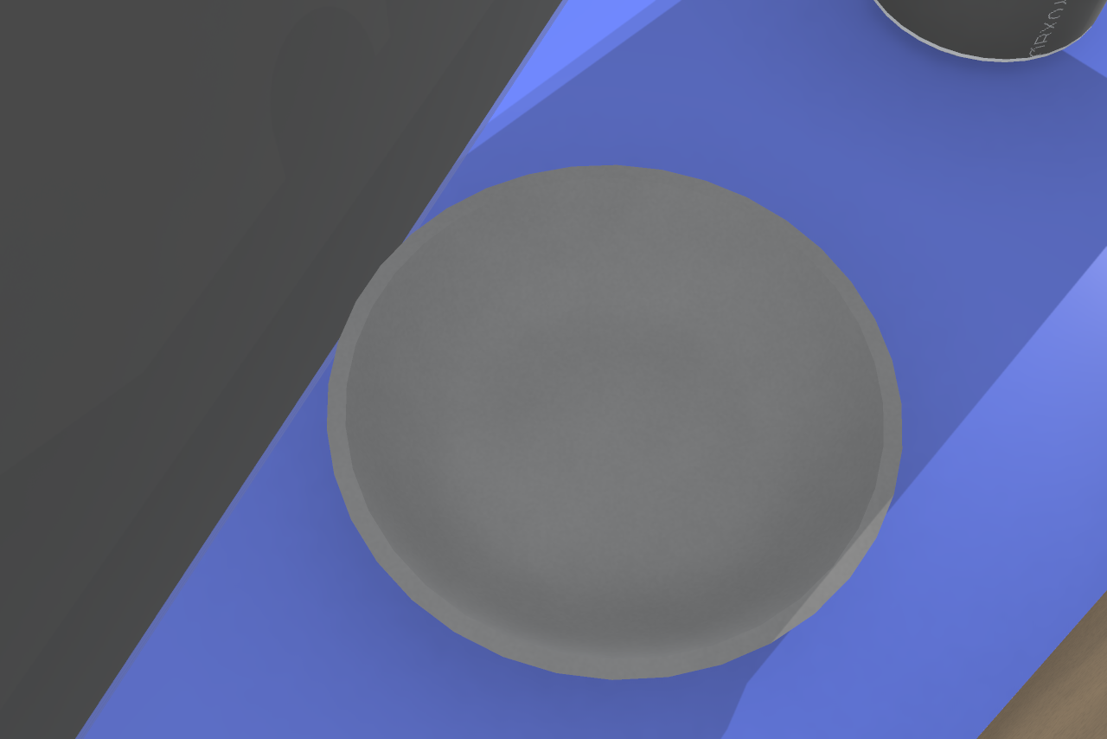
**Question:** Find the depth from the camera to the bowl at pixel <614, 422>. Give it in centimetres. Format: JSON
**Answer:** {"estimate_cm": 22.0}

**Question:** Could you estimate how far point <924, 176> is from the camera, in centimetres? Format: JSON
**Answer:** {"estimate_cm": 25.2}

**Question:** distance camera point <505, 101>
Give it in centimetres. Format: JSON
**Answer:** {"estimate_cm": 26.0}

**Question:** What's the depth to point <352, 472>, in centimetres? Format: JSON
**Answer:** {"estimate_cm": 19.6}

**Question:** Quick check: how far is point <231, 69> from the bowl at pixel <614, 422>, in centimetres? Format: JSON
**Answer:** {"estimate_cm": 34.6}

